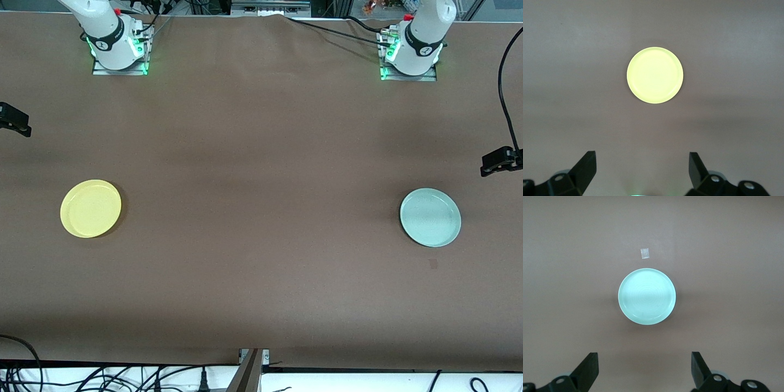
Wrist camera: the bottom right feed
Prompt: For this image, determine the depth of the green plate at x=646, y=296.
Response: about 52.0 cm

Prompt: How far back from the lens is pixel x=740, y=207?
Response: about 47.6 cm

Prompt: If I'm looking through this camera, how far away is pixel x=641, y=384?
Response: about 57.9 cm

Prompt: Determine the distance from pixel x=772, y=288 to pixel x=561, y=353.
Response: about 75.3 cm

